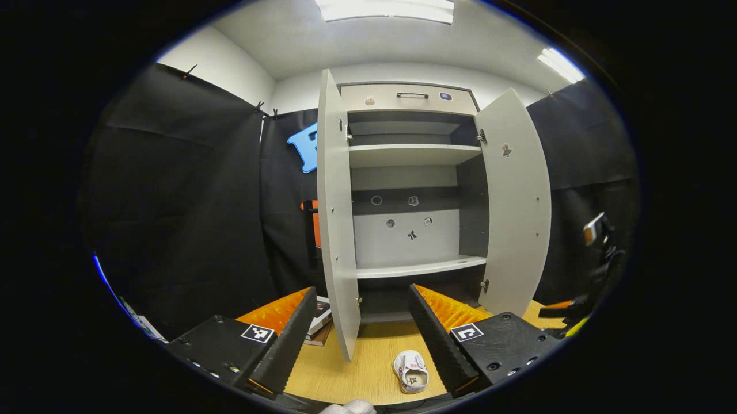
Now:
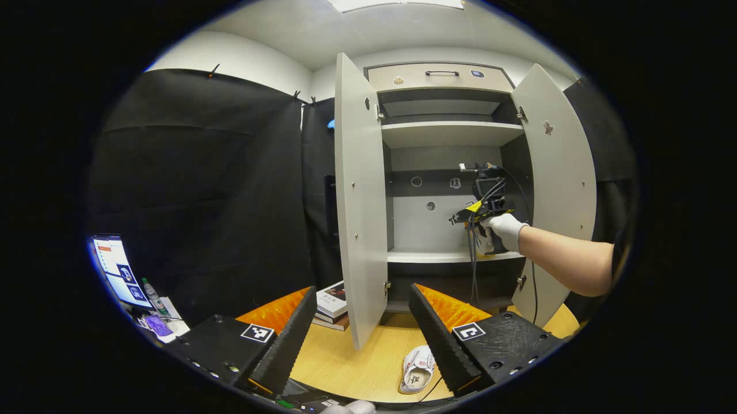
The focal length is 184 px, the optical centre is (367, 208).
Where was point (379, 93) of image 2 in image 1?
[349, 113]
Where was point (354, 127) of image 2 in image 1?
[332, 147]
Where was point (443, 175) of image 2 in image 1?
[401, 194]
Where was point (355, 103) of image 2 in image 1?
[333, 123]
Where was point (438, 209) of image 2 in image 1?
[397, 225]
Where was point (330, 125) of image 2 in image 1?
[290, 141]
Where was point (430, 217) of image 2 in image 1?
[390, 233]
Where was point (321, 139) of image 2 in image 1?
[279, 155]
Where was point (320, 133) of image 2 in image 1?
[279, 148]
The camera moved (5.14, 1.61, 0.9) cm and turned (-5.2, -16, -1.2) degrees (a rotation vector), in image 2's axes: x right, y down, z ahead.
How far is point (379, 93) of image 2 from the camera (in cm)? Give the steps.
Match in image 1: (349, 113)
Lens distortion: too large to triangulate
Depth by eye ≈ 46.9 cm
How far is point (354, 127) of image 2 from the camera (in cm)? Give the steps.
Match in image 1: (332, 147)
Lens distortion: too large to triangulate
Depth by eye ≈ 30.6 cm
